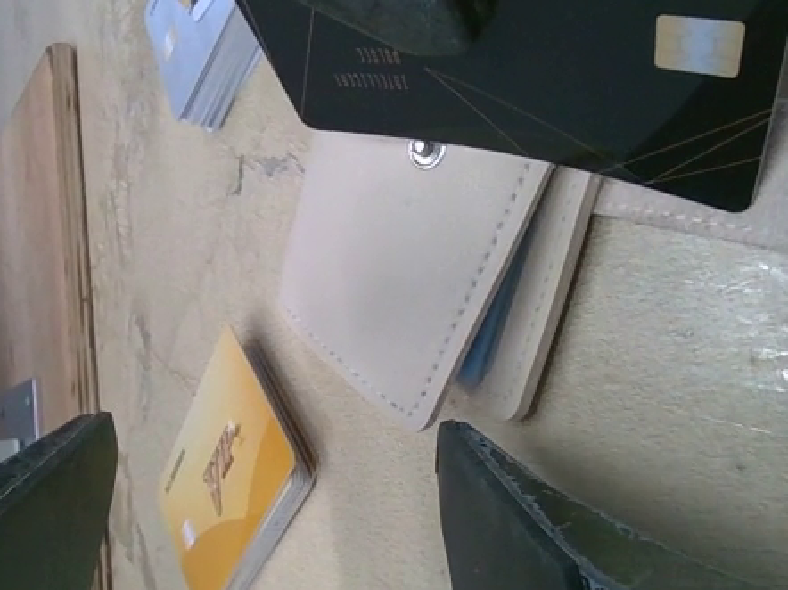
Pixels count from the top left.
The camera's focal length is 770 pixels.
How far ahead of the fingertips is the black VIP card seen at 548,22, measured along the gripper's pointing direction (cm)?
2 cm from the fingertips.
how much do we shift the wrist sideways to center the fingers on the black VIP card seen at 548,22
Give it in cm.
It comes to 4 cm right.
